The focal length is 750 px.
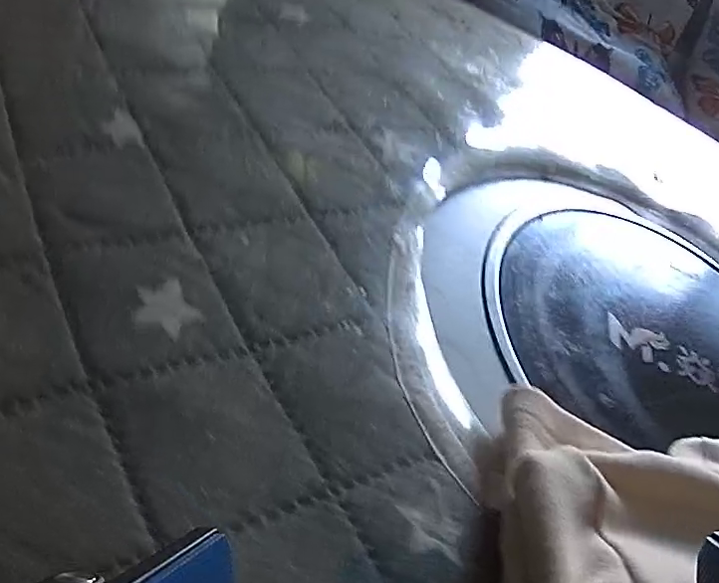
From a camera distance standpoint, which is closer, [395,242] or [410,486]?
[410,486]

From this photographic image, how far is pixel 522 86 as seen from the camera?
0.483m

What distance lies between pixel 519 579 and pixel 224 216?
0.164m

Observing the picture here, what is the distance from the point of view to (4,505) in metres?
0.164

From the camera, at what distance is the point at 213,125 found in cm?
31.2

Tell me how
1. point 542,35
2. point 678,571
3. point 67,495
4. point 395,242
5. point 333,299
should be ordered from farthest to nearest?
point 542,35 > point 395,242 > point 333,299 > point 678,571 > point 67,495

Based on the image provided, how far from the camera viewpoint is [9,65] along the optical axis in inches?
11.49

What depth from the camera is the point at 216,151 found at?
299mm

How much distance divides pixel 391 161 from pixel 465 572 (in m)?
0.203

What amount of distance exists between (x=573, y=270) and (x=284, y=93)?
16.5cm

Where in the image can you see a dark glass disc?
[670,345]

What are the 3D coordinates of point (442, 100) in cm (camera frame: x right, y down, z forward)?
(4.6, -11.0, 41.4)

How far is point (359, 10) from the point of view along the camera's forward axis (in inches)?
18.61

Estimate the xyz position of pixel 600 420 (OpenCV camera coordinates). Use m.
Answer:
(0.094, 0.050, 0.275)

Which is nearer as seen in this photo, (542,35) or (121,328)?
(121,328)

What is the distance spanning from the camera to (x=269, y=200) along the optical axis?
11.37 inches

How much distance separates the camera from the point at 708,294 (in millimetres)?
385

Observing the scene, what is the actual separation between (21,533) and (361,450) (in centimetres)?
10.3
